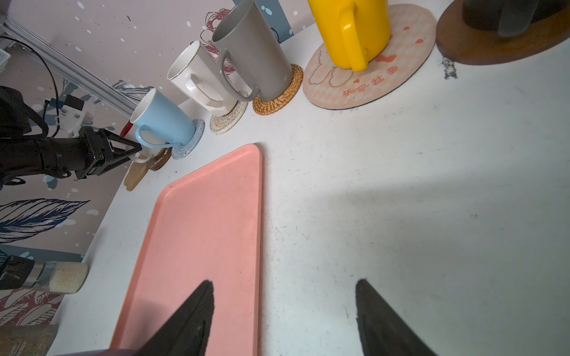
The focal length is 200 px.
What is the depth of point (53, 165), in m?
0.338
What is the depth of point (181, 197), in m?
0.384
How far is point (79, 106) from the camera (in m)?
0.398
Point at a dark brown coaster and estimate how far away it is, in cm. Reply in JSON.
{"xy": [160, 161], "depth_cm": 49.9}
